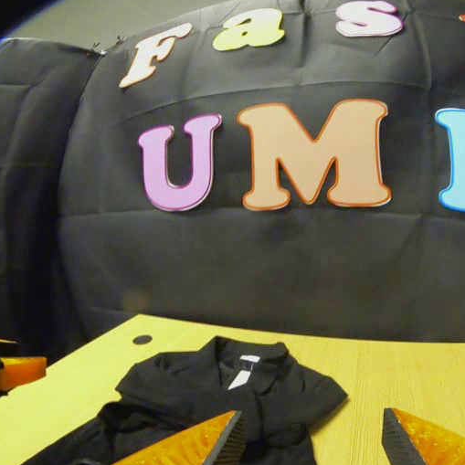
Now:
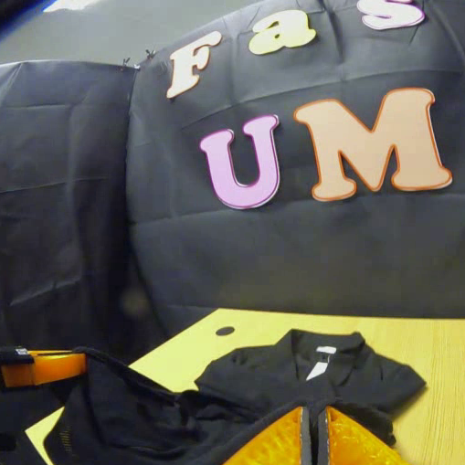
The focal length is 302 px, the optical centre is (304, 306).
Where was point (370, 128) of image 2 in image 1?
[314, 137]
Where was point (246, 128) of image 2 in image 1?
[187, 126]
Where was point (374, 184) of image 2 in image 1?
[308, 197]
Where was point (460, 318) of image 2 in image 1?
[384, 337]
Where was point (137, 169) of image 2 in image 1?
[79, 161]
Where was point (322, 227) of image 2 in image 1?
[250, 237]
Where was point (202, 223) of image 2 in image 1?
[128, 222]
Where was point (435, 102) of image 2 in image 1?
[387, 116]
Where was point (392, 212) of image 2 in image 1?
[324, 227]
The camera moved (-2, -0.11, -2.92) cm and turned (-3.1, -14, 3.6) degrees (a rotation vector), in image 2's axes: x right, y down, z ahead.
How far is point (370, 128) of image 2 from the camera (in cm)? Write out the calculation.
Match in image 1: (314, 137)
Lens distortion: too large to triangulate
Depth by eye ~ 62.8 cm
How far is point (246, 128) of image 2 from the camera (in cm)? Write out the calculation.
Match in image 1: (187, 126)
Lens distortion: too large to triangulate
Depth by eye ~ 72.7 cm
